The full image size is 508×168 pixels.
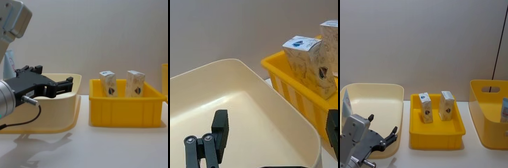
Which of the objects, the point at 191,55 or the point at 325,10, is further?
the point at 325,10

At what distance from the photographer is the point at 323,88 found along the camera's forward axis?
37.2 centimetres

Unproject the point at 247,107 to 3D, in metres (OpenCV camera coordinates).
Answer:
(-0.012, 0.042, 0.442)

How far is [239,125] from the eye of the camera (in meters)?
0.401

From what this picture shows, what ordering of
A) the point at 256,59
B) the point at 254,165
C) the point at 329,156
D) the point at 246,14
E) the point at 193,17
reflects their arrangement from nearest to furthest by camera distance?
the point at 329,156
the point at 254,165
the point at 193,17
the point at 246,14
the point at 256,59

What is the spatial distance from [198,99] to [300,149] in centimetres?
25.6

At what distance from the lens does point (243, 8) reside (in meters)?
0.462

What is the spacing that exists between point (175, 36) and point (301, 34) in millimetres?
262

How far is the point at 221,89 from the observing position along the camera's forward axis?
0.490m

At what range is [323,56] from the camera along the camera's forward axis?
0.355 m

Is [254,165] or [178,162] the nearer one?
[254,165]

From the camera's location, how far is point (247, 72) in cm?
42.3

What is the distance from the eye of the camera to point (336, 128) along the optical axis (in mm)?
162

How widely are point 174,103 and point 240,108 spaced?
13.2 cm

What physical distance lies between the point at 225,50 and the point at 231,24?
0.179ft

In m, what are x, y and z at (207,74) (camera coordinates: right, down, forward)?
(-0.090, -0.019, 0.474)

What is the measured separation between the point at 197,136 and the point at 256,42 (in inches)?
8.52

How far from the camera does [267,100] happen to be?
35.3cm

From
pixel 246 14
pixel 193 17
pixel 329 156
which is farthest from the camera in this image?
pixel 246 14

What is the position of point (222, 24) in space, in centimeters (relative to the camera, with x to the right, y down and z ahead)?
(-6.0, -11.5, 46.1)

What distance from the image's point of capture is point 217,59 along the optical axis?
48.4cm

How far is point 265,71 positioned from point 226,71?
0.305ft

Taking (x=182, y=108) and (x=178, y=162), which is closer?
(x=178, y=162)
